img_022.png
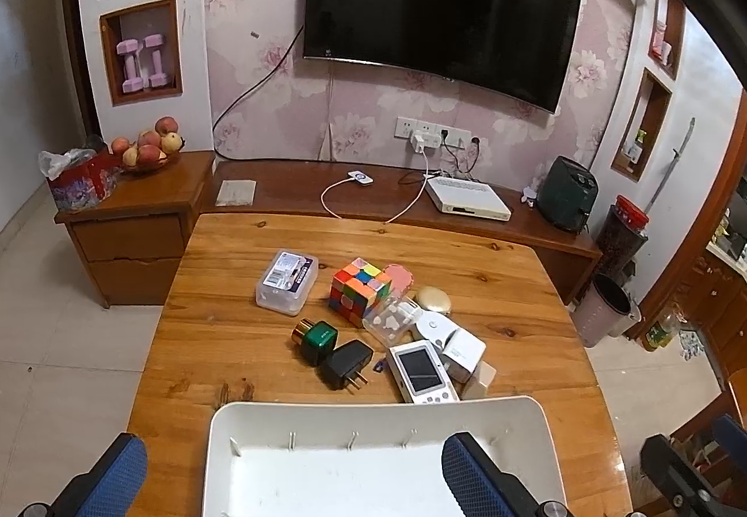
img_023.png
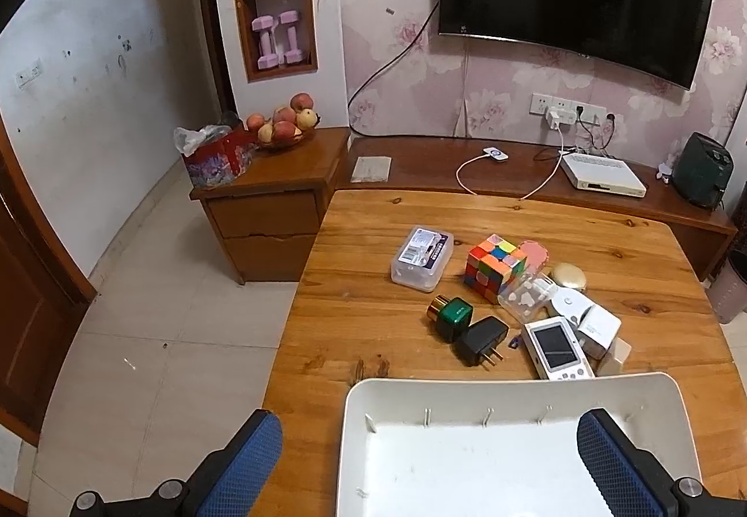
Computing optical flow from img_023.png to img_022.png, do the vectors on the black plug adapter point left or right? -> Left.
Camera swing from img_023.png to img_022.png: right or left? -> Right.
